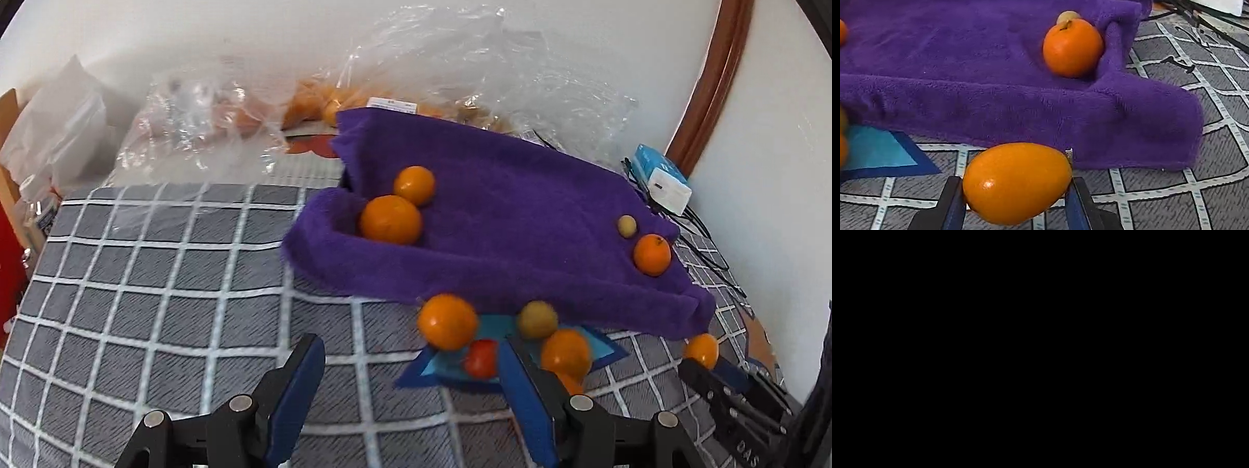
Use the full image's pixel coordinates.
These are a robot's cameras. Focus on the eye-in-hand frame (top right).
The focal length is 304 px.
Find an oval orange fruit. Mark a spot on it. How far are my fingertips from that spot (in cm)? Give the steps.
Where the fingertips would meet: at (1018, 191), depth ≈ 12.9 cm
Oval orange fruit: at (1018, 184), depth ≈ 10.2 cm
Forward = object depth - fingertip depth = 10.2 - 12.9 = -2.7 cm
Right of the fingertips ≈ 0.0 cm
Down from the fingertips ≈ -1.0 cm
Total distance = √(forward² + right² + down²) = √((-2.7)² + 0.0² + (-1.0)²) = 2.9 cm
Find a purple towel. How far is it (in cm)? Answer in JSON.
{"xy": [961, 39], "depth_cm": 26.6}
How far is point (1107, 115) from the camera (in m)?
0.150
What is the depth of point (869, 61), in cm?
25.1
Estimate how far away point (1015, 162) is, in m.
0.106
